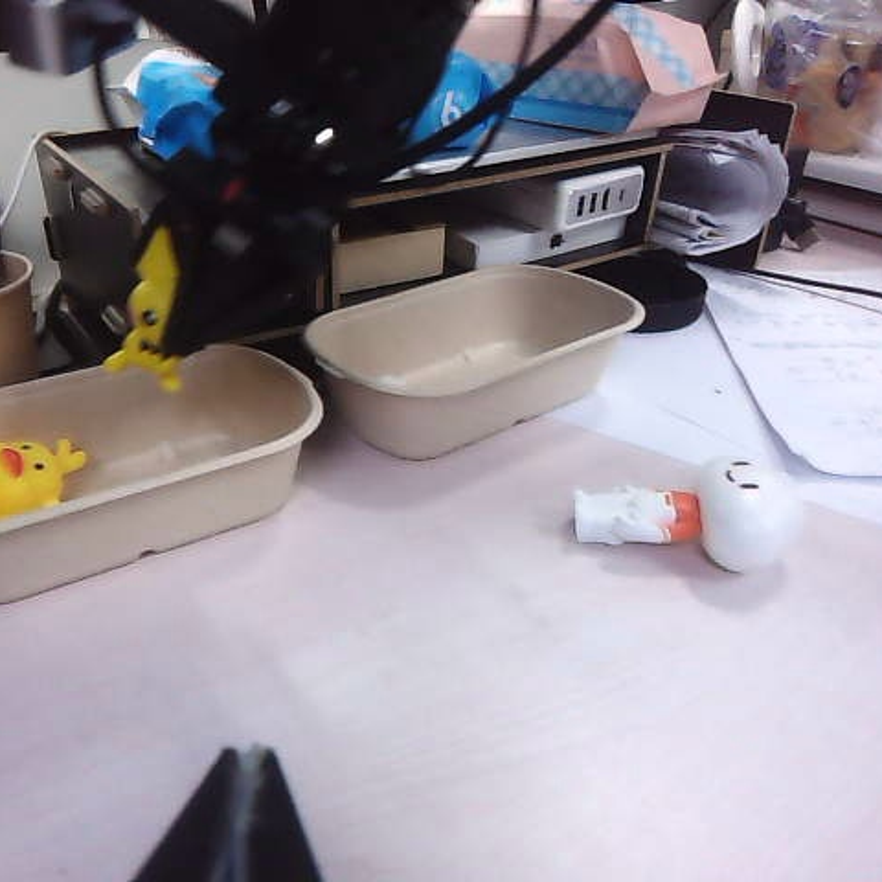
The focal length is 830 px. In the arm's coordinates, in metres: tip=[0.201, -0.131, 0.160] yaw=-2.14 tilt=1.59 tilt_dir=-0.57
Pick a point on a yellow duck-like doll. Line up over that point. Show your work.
Yellow duck-like doll: pixel (17, 476)
Going straight down, the gripper lands: below the image
Error right in the image ≈ -0.129 m
Error up in the image ≈ 0.239 m
Image right, in the arm's axes = (cos(yaw), sin(yaw)) = (cos(-2.14), sin(-2.14)) = (-0.539, -0.842)
Image up, in the arm's axes = (-sin(yaw), cos(yaw)) = (0.842, -0.539)
Move = error right × image right + error up × image up = -0.129 × (-0.539, -0.842) + 0.239 × (0.842, -0.539) = (0.271, -0.020) m
New position = tip + move = (0.201, -0.131) + (0.271, -0.020) = (0.472, -0.151) m
Length of the move = √(0.271² + (-0.020)²) = 0.272 m
Lined up already (within 0.02 m)? 0.272 ≥ 0.02, so no
